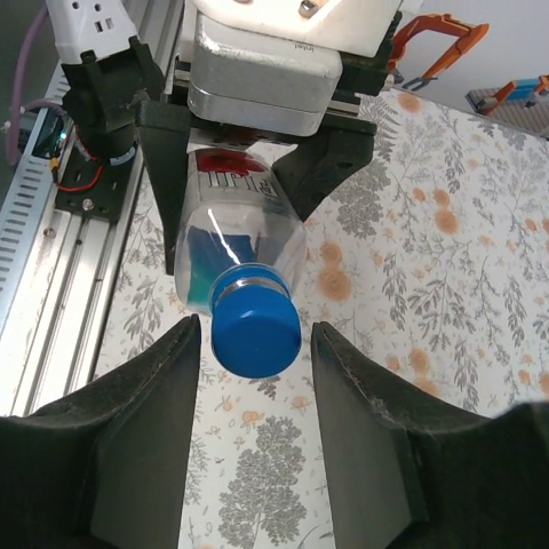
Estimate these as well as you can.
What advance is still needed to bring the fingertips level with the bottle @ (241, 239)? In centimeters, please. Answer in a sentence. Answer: The forward offset of the bottle @ (241, 239) from the gripper's fingertips along the approach axis is 4.6 cm.
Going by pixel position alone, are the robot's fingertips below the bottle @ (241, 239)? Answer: Yes.
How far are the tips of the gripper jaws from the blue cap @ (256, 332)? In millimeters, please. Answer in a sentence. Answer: Measured at the fingertips, my distance to the blue cap @ (256, 332) is 6 mm.
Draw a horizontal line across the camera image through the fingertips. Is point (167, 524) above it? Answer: No.
